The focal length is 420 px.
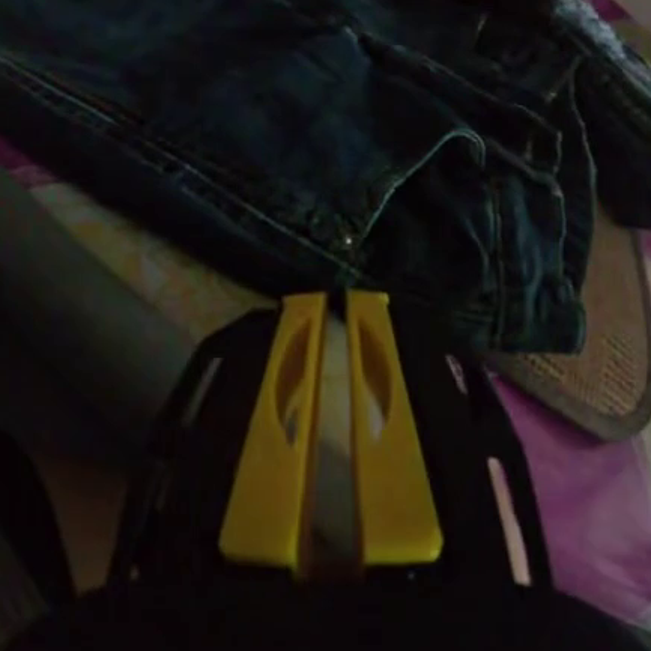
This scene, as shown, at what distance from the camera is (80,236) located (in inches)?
7.86

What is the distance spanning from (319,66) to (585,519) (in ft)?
1.172

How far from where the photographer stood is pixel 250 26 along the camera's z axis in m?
0.279

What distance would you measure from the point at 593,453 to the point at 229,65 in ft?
1.197

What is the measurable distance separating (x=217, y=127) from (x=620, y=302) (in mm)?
362

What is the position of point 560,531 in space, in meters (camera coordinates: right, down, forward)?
(0.141, 0.127, 0.220)

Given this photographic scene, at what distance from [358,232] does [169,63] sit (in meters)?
0.172

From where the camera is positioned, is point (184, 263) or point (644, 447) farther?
point (644, 447)

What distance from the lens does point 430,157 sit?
259mm

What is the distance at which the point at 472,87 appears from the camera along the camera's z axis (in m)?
0.307

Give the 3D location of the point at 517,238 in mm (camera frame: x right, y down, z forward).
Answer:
(116, -52, 238)

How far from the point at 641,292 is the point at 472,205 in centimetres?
26.5

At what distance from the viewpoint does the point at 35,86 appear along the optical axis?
19.2cm

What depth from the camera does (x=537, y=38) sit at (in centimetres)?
42.1

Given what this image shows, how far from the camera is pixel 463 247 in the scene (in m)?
0.229

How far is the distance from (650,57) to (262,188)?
2.309m

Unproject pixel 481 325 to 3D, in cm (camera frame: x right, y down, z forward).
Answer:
(8.5, 0.0, 22.4)

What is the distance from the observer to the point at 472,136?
0.834ft

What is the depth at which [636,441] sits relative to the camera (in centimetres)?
28.0
